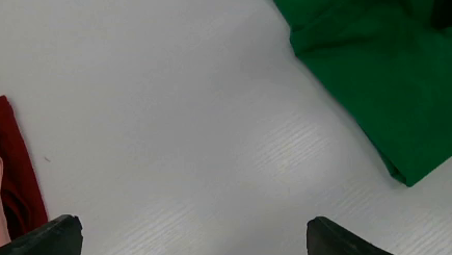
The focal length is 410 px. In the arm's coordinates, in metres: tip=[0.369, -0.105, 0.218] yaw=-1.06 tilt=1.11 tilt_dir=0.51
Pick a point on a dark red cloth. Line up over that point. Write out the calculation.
Dark red cloth: pixel (25, 211)
Going straight down, the gripper lands at: (206, 249)
Error right in the picture ≈ -0.151 m
Error up in the picture ≈ 0.031 m
Picture right, in the arm's axes = (cos(yaw), sin(yaw)) = (cos(-1.06), sin(-1.06)) = (0.489, -0.872)
Picture up, in the arm's axes = (-sin(yaw), cos(yaw)) = (0.872, 0.489)
Move = error right * picture right + error up * picture up = -0.151 * (0.489, -0.872) + 0.031 * (0.872, 0.489) = (-0.047, 0.147) m
Target = tip + move = (0.369, -0.105) + (-0.047, 0.147) = (0.322, 0.042) m
Length of the move = sqrt((-0.047)^2 + 0.147^2) = 0.154 m
Already lined up (within 0.02 m)? 0.154 >= 0.02, so no
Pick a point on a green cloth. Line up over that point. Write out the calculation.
Green cloth: pixel (422, 88)
Going straight down, the gripper lands at: (206, 249)
Error right in the picture ≈ 0.195 m
Error up in the picture ≈ 0.139 m
Picture right, in the arm's axes = (cos(yaw), sin(yaw)) = (cos(-1.06), sin(-1.06)) = (0.489, -0.872)
Picture up, in the arm's axes = (-sin(yaw), cos(yaw)) = (0.872, 0.489)
Move = error right * picture right + error up * picture up = 0.195 * (0.489, -0.872) + 0.139 * (0.872, 0.489) = (0.217, -0.102) m
Target = tip + move = (0.369, -0.105) + (0.217, -0.102) = (0.586, -0.207) m
Length of the move = sqrt(0.217^2 + (-0.102)^2) = 0.240 m
Already lined up (within 0.02 m)? 0.240 >= 0.02, so no
